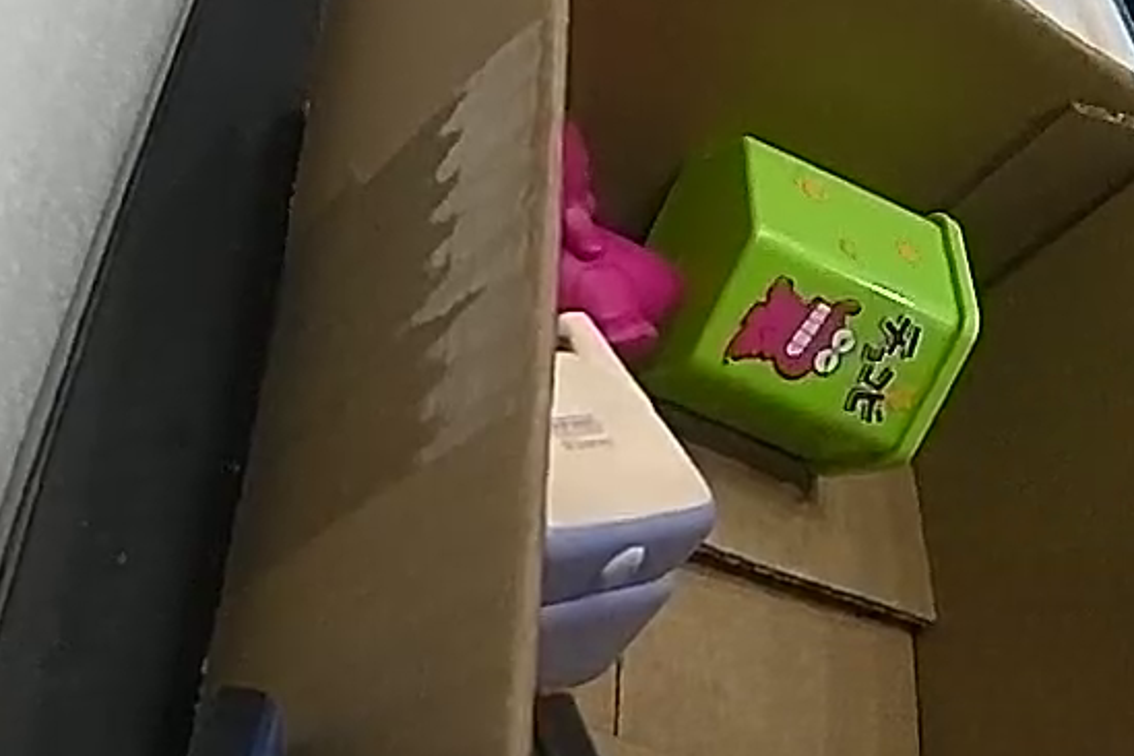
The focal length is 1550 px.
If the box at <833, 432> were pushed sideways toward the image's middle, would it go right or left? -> Left
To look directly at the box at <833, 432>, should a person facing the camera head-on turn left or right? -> Left
